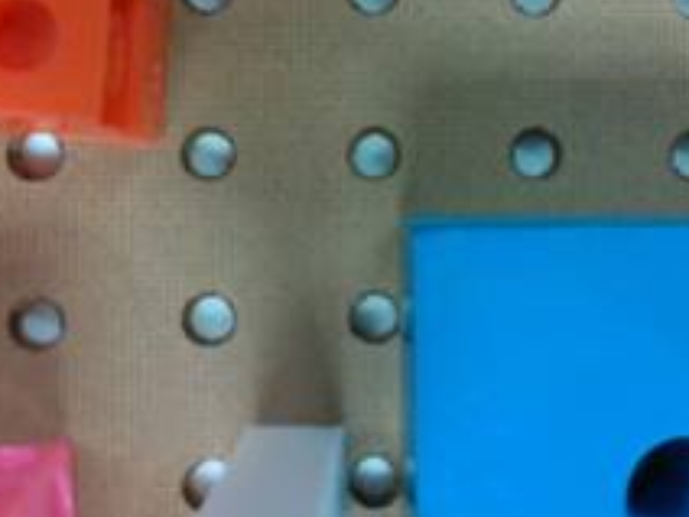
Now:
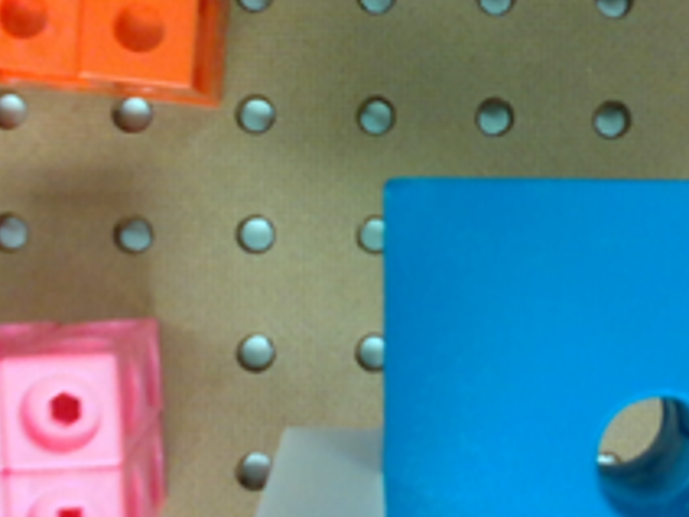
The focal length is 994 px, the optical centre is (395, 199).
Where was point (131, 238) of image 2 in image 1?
[34, 329]
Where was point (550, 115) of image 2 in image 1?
[611, 151]
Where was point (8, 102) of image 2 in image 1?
out of view
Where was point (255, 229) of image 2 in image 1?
[208, 312]
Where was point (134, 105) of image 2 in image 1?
[39, 143]
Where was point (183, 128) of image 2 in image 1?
[107, 174]
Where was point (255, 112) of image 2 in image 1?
[207, 150]
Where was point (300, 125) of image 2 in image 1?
[270, 168]
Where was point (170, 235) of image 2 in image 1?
[89, 323]
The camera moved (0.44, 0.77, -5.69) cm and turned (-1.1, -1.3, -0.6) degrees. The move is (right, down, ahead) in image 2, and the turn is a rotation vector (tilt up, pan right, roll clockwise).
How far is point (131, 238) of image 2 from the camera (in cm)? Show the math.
Match in image 1: (34, 329)
Lens distortion: small
Corrected for the turn = (34, 329) rotated by (1.1, 1.3, 0.6) degrees = (59, 305)
Parallax in x = 59 - 131 = -72 px
Pixels from centre = 59 - 395 = -336 px
Depth = (focal length × move right - pixels from centre × move ahead) / parallax = (994 × 0.44 - (-336) × (-5.69)) / (-72) = (437.36 - 1911.84) / (-72) = -1474.48 / (-72) = 20.5 cm
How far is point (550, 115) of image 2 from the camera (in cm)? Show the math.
Match in image 1: (611, 151)
Lens distortion: small
Corrected for the turn = (611, 151) rotated by (1.1, 1.3, 0.6) degrees = (636, 134)
Parallax in x = 636 - 550 = 86 px
Pixels from centre = 636 - 395 = 241 px
Depth = (focal length × move right - pixels from centre × move ahead) / parallax = (994 × 0.44 - 241 × (-5.69)) / 86 = (437.36 - (-1371.29)) / 86 = 1808.65 / 86 = 21.0 cm
